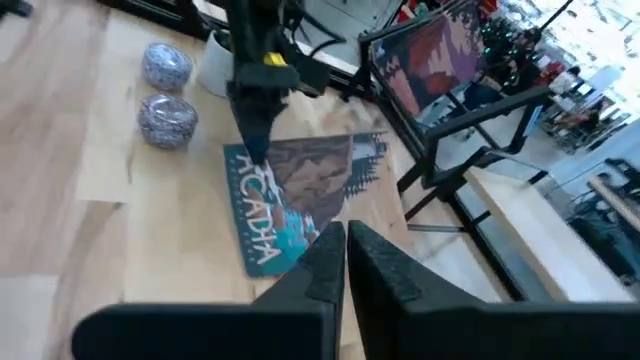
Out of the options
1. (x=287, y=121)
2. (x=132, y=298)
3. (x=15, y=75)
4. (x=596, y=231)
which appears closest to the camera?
(x=132, y=298)

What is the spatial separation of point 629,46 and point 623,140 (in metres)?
1.076

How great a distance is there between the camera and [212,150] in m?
0.415

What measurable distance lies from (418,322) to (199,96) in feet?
1.601

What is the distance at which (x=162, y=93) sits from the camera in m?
0.435

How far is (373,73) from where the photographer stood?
25.20 inches

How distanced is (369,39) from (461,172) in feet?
1.122

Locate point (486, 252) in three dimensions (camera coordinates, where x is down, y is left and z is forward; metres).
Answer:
(0.137, -0.316, 0.605)

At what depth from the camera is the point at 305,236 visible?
36.3 cm

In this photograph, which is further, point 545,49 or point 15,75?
point 545,49

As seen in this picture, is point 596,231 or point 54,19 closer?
point 54,19

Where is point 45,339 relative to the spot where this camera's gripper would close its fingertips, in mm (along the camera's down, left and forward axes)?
(88, 191, 104)

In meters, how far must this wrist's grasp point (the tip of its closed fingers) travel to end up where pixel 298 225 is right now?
0.261

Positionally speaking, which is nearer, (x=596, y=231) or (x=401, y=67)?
(x=401, y=67)

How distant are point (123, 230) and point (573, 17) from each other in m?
5.378

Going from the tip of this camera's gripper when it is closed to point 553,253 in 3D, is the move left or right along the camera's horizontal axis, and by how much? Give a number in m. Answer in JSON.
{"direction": "right", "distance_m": 0.274}

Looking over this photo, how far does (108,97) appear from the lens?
1.250 ft

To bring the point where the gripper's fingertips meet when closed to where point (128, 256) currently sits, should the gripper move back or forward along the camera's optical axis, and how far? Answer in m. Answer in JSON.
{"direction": "forward", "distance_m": 0.165}

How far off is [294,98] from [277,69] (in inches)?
13.41

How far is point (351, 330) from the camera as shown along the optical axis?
1.115 feet

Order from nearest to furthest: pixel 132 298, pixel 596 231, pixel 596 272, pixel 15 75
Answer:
1. pixel 132 298
2. pixel 15 75
3. pixel 596 272
4. pixel 596 231

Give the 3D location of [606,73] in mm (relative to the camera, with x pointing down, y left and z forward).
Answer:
(-1268, -3445, 3836)

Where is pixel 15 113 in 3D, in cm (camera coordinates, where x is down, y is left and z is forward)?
(-6.3, 29.0, 30.8)

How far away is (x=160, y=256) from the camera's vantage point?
0.948 feet

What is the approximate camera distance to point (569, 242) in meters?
0.444

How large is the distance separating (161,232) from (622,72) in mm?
5190

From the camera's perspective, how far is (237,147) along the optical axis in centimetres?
37.1
